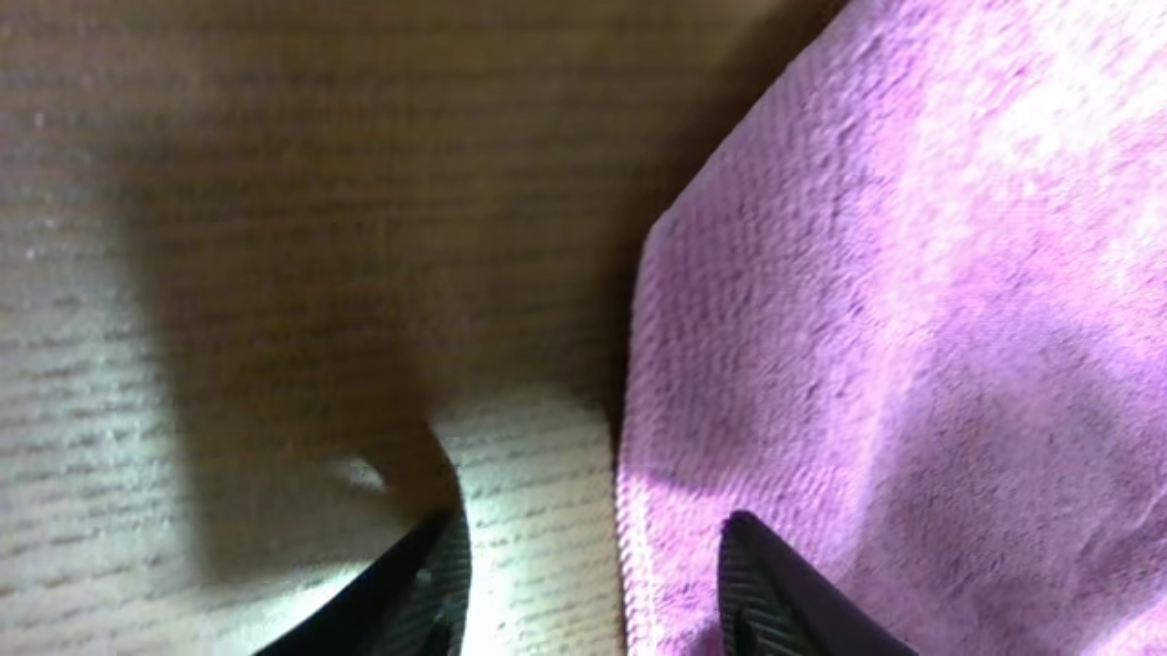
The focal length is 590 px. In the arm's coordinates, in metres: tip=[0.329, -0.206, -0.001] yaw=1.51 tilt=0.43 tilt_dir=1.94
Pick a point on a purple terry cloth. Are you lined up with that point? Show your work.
Purple terry cloth: at (898, 379)
Going straight down, the gripper lands at: (560, 505)
Offset right in the image: about 0.069 m
Offset up in the image: about 0.016 m
Image right, in the arm's axes = (cos(yaw), sin(yaw)) = (cos(1.51), sin(1.51)) = (0.061, 0.998)
Image up, in the arm's axes = (-sin(yaw), cos(yaw)) = (-0.998, 0.061)
Move = offset right * image right + offset up * image up = 0.069 * (0.061, 0.998) + 0.016 * (-0.998, 0.061) = (-0.012, 0.070) m
Goal = tip + move = (0.329, -0.206) + (-0.012, 0.070) = (0.317, -0.136) m
Distance to move = sqrt((-0.012)^2 + 0.070^2) = 0.071 m
Lined up (within 0.02 m)? 0.071 >= 0.02, so no
